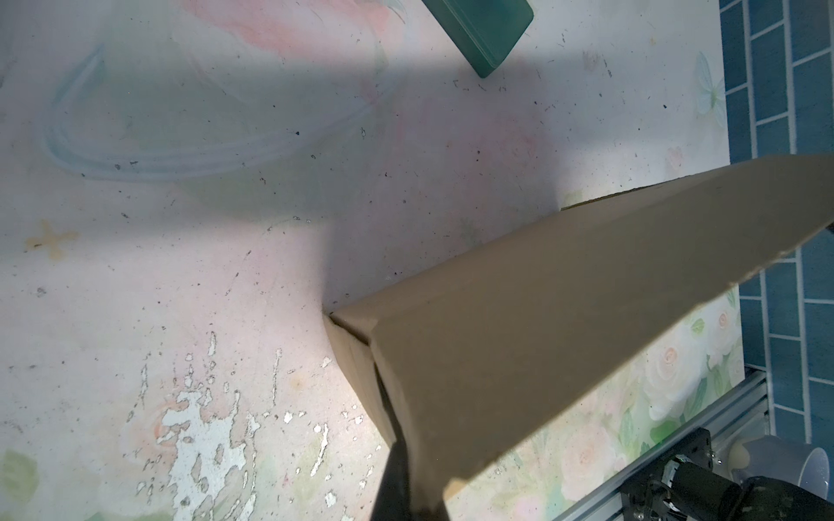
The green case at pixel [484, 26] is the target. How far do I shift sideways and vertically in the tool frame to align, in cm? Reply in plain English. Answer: Aligning the claw with the green case at pixel [484, 26] in the gripper frame takes 7.7 cm right and 16.5 cm up.
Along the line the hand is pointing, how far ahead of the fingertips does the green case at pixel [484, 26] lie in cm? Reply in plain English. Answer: The approach depth from the fingertips to the green case at pixel [484, 26] is about 27.5 cm.
